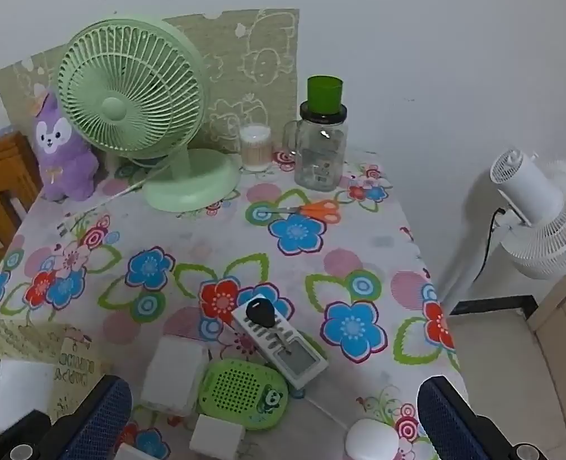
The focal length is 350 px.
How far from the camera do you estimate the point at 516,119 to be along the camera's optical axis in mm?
636

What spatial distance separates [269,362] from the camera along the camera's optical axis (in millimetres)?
352

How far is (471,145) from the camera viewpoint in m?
0.689

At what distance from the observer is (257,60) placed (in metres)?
0.553

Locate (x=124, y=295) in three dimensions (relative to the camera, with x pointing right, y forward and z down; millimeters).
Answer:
(-214, 425, 84)

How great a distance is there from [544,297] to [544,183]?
83.6cm

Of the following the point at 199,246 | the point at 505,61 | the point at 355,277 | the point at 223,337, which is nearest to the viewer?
the point at 223,337

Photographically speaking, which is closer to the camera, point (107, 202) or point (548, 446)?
point (107, 202)

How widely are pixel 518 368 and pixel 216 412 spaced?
1.288m

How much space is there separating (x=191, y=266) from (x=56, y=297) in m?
0.216

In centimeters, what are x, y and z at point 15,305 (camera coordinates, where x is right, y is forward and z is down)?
(-41.5, 40.7, 10.0)

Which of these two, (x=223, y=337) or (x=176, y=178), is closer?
(x=223, y=337)

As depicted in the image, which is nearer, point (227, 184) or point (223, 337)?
point (223, 337)

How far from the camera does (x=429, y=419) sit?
92 millimetres

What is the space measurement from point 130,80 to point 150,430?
1.271ft

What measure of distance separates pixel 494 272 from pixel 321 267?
0.923 meters

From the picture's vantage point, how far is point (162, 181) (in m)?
0.572

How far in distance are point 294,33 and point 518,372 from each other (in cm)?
135.1

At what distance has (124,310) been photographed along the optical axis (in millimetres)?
407

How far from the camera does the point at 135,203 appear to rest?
22.28 inches

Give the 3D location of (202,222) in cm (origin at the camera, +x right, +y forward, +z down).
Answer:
(-12.4, 52.5, -1.3)

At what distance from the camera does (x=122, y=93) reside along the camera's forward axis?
1.163 ft

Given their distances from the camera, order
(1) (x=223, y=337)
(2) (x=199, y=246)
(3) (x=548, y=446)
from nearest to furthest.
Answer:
(1) (x=223, y=337) < (2) (x=199, y=246) < (3) (x=548, y=446)
